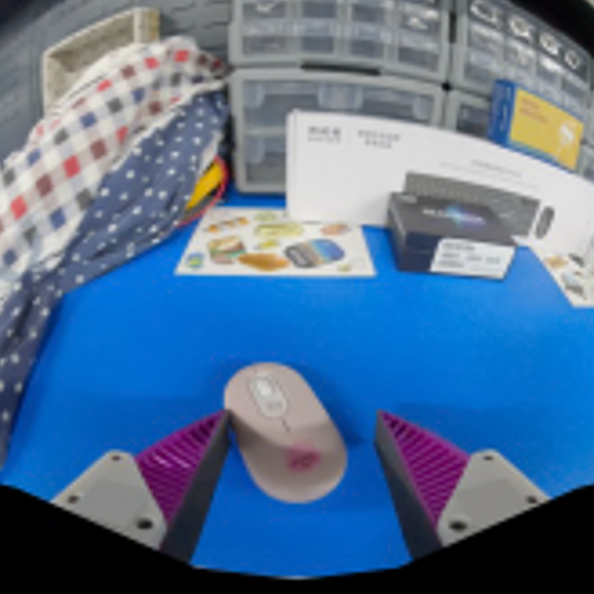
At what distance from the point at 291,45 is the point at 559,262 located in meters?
0.504

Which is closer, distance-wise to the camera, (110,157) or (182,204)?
(110,157)

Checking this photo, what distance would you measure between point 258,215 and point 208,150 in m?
0.112

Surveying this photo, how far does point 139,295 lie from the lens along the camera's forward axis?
0.979 feet

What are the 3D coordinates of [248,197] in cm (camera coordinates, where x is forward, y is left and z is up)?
(46.1, 7.4, 15.1)

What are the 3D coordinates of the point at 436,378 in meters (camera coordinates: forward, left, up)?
(0.232, -0.112, -0.066)

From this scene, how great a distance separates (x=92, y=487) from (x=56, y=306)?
0.979 ft

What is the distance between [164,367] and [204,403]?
5.0 cm

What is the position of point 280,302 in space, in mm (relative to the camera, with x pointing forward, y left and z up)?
(295, 15, -5)

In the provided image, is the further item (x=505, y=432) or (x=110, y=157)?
(x=110, y=157)

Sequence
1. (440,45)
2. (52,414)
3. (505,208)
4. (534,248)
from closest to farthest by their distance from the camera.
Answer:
(52,414) < (440,45) < (505,208) < (534,248)

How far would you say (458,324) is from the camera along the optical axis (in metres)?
0.277

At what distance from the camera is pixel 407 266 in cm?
32.7

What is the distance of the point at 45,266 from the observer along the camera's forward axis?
0.255 m

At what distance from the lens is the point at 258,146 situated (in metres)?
0.399

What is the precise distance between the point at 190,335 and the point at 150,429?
3.63 inches

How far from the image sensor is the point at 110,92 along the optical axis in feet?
0.834

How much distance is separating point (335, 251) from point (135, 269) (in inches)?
9.07

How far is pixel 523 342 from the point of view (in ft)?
0.839

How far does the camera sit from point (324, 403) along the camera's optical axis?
0.713 ft

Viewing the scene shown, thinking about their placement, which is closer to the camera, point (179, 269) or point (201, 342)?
point (201, 342)

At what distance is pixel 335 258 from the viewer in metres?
0.345

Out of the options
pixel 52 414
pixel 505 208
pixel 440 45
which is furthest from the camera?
pixel 505 208
